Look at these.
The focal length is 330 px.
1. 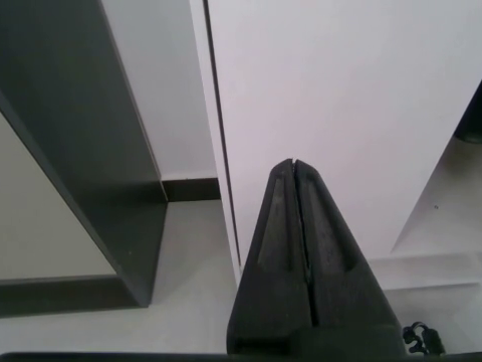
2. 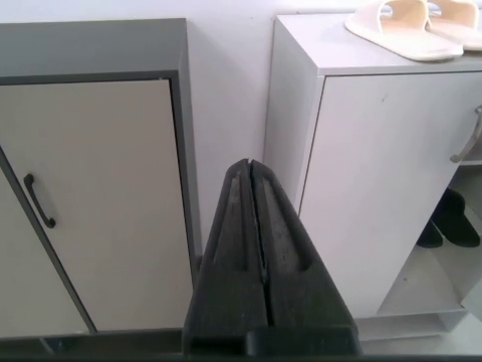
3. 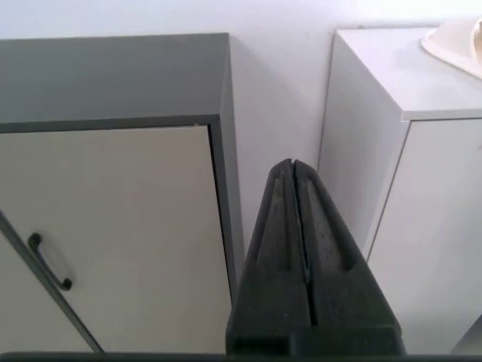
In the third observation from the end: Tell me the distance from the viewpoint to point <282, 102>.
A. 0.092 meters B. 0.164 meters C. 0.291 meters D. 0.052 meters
C
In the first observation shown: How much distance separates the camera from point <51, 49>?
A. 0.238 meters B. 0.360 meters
B
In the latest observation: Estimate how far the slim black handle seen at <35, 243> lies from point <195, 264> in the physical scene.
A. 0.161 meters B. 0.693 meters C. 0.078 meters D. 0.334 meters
A
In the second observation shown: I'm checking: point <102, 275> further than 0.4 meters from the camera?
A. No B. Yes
B
